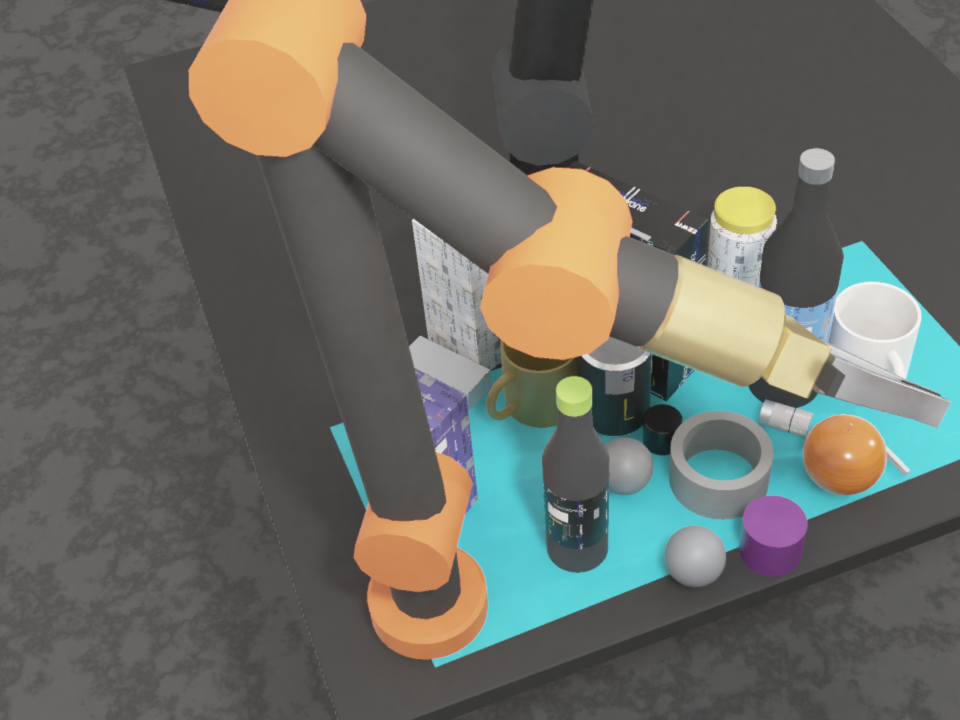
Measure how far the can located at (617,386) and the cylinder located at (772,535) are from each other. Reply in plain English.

Estimated: 0.21 metres.

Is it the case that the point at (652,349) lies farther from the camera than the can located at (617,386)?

Nope.

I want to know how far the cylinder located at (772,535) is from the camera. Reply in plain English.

It's 1.23 metres away.

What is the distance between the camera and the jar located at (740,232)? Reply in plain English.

Depth: 1.39 metres.

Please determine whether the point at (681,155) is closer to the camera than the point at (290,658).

Yep.

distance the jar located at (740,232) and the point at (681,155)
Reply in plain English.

It comes to 0.31 metres.

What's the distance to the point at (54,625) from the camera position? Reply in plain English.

It's about 2.01 metres away.

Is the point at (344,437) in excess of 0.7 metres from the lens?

Yep.

